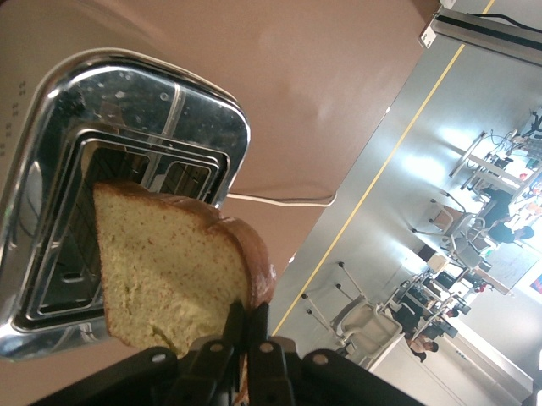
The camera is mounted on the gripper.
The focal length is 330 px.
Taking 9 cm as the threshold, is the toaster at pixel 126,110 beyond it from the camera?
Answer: yes
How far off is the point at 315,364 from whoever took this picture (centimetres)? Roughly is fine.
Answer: 11 cm
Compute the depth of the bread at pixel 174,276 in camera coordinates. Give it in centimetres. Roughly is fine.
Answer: 18 cm
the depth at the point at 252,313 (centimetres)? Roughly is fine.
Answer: 15 cm
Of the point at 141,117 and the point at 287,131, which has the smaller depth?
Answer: the point at 141,117
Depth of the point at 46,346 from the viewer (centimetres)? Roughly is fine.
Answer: 25 cm
